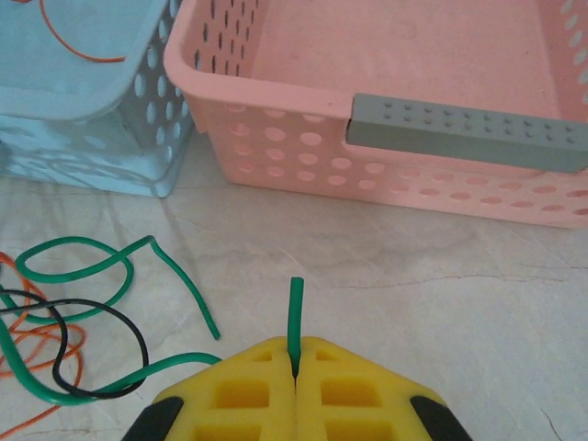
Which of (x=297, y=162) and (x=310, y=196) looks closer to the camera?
(x=297, y=162)

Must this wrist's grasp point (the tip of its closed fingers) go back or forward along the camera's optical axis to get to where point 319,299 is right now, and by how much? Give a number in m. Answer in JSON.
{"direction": "forward", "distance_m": 0.080}

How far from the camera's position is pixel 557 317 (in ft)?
0.562

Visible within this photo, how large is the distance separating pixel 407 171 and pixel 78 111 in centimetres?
12.4

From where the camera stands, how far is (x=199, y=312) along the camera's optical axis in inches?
6.65

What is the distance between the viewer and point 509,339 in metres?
0.167

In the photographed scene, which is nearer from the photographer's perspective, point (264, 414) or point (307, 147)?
point (264, 414)

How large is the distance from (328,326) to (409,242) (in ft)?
0.199

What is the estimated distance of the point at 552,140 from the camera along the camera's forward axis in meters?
0.111

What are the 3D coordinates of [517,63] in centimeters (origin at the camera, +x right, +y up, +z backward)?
(14.9, 10.3, -23.3)

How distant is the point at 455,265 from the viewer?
0.181 meters

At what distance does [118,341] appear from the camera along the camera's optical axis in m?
0.163

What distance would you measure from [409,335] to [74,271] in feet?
0.536

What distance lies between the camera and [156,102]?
0.148 m

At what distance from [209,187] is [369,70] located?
0.416ft

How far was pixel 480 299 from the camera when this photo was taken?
17.4 centimetres

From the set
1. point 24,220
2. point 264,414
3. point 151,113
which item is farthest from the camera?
point 24,220

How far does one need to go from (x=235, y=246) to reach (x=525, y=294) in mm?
145

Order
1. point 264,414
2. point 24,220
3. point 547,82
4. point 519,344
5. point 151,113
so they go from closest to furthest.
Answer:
point 264,414 < point 151,113 < point 519,344 < point 24,220 < point 547,82

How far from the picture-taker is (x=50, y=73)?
22.3 centimetres

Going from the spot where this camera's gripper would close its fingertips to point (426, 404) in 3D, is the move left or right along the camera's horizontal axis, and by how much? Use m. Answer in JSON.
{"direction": "right", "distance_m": 0.022}

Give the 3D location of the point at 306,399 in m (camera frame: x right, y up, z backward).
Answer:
(0.003, -0.031, -0.063)

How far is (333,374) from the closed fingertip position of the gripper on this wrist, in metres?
0.023

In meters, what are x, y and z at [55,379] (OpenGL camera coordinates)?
(-0.098, -0.066, -0.149)

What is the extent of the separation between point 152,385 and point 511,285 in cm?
17.5

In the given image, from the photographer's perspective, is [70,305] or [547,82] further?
[547,82]

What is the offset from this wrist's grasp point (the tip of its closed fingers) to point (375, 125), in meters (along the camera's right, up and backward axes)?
(0.025, 0.065, -0.021)
